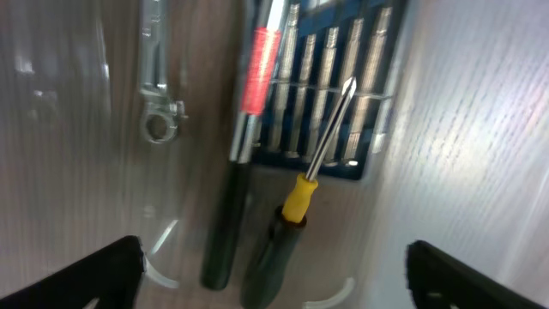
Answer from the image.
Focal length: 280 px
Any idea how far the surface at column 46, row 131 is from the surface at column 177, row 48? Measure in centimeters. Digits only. 10.1
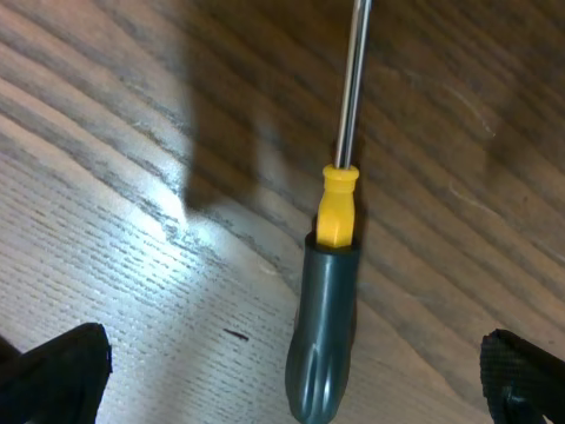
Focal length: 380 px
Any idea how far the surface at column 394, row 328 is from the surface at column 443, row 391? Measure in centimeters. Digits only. 4.2
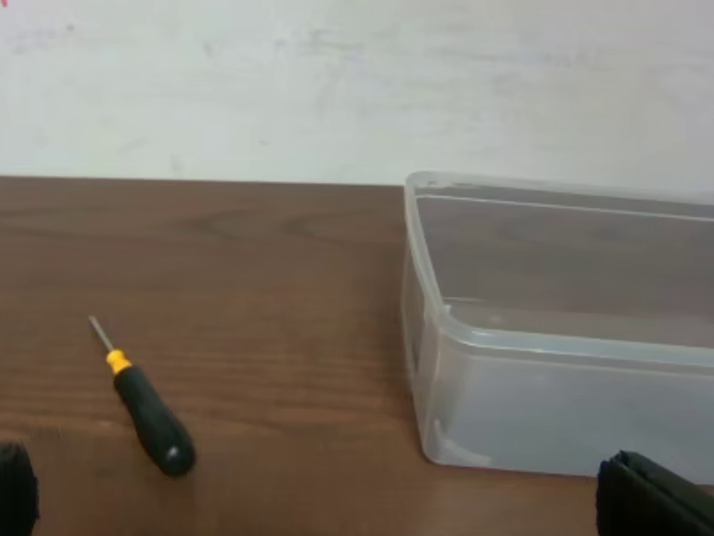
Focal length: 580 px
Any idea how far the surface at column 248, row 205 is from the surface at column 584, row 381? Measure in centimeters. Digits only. 37.7
